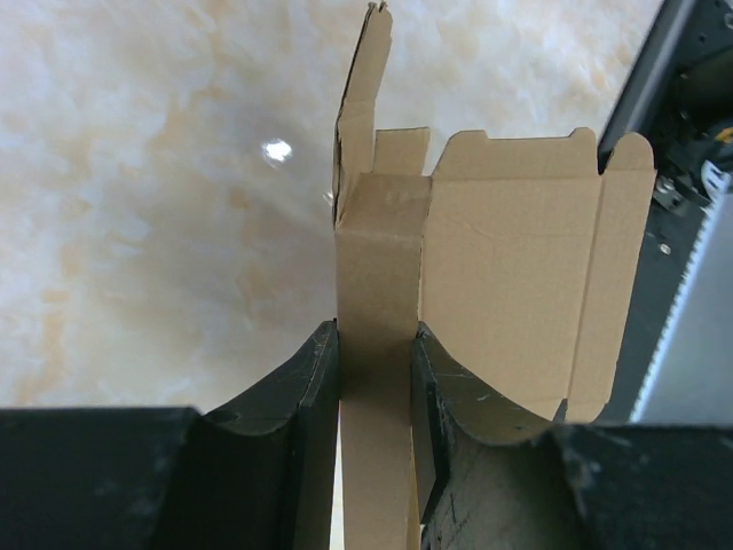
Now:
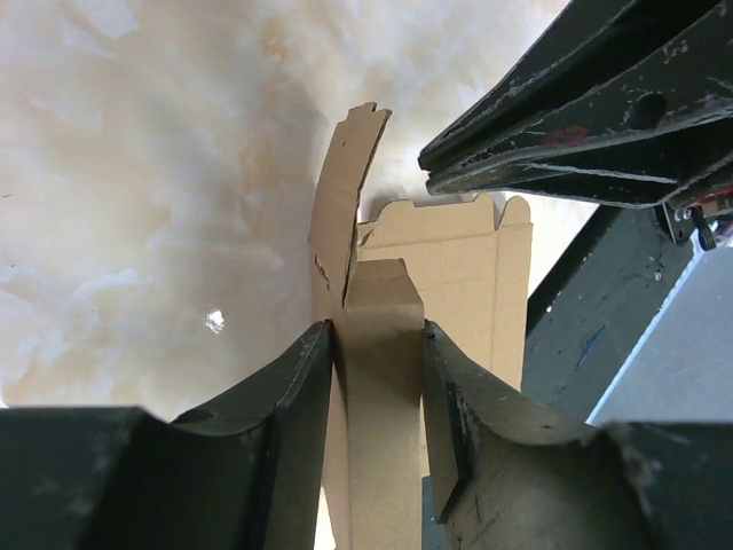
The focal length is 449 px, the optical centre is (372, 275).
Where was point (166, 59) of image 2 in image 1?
[173, 240]
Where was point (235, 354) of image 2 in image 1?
hidden
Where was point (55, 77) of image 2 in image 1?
[114, 276]
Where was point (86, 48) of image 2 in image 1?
[127, 253]
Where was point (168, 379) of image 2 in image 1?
hidden
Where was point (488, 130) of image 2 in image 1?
moved
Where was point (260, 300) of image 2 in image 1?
hidden
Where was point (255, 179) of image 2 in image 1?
[252, 293]
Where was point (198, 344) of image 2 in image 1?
hidden
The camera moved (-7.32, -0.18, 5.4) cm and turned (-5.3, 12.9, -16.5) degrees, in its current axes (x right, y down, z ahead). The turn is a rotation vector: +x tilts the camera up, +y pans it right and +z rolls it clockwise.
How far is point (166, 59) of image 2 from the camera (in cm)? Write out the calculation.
Match in image 1: (173, 240)
Lens distortion: small
Corrected for the turn = (173, 240) rotated by (5.3, -12.9, 16.5) degrees = (61, 110)
Parallax in x = 61 − 166 = -105 px
Pixels from centre = 61 − 372 = -311 px
Depth = (focal length × move right − pixels from centre × move ahead) ÷ parallax = (449 × (-7.32) − (-311) × 5.4) ÷ (-105) = (-3286.68 − (-1679.4)) ÷ (-105) = -1607.28 ÷ (-105) = 15.3 cm
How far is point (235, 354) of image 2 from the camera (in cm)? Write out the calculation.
Match in image 1: hidden, so can't triangulate
Depth ≈ 19.1 cm
